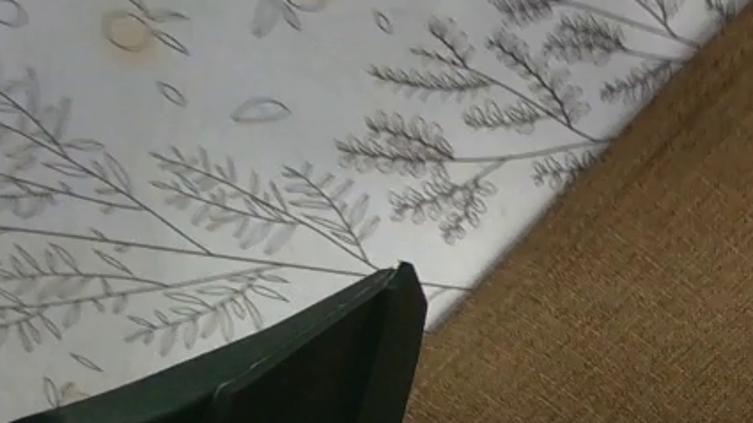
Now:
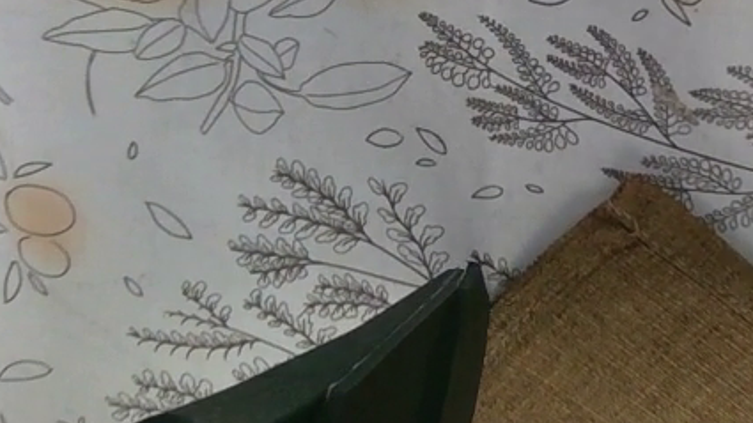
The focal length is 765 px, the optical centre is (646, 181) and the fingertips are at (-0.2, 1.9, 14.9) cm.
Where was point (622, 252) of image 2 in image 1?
out of view
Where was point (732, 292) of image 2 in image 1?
out of view
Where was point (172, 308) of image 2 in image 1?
[417, 46]
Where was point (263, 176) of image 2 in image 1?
out of view
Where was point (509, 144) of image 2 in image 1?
out of view
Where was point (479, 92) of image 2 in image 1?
out of view
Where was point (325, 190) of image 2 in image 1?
out of view
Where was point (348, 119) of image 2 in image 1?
out of view
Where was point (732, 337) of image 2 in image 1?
out of view
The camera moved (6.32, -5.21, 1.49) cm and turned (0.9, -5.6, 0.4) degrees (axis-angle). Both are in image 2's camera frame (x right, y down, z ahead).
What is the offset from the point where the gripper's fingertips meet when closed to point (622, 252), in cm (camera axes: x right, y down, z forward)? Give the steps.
In image 1: out of view, so can't triangulate
Estimated depth: about 15.1 cm
Right of the camera = (x - centre x) * depth / focal length = (622 - 646) * 15.1 / 765 = -0.5 cm
Down from the camera = (y - centre y) * depth / focal length = (252 - 181) * 15.1 / 765 = 1.4 cm
Offset = (right, down, depth) - fingertips = (-0.5, 1.4, 15.1) - (-0.2, 1.9, 14.9) = (-0.3, -0.5, 0.2) cm
Would the fingertips close on that exact spot? yes
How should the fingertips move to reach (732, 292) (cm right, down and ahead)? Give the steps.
In image 1: out of view, so can't triangulate
Estimated depth: about 15.4 cm
Right of the camera = (x - centre x) * depth / focal length = (732 - 646) * 15.4 / 765 = 1.7 cm
Down from the camera = (y - centre y) * depth / focal length = (292 - 181) * 15.4 / 765 = 2.2 cm
Offset = (right, down, depth) - fingertips = (1.7, 2.2, 15.4) - (-0.2, 1.9, 14.9) = (1.9, 0.3, 0.5) cm
Would the fingertips close on that exact spot? yes
